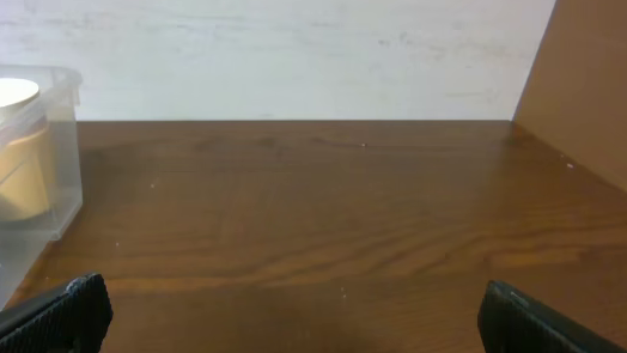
Input: Distance of pixel 92,306 from the lens in mm?
Output: approximately 86 millimetres
Input: Where in the image do you see a brown panel, and how far from the camera (in mm)?
Output: 616,96, 542 millimetres
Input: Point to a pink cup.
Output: not in frame
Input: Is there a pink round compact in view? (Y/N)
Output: N
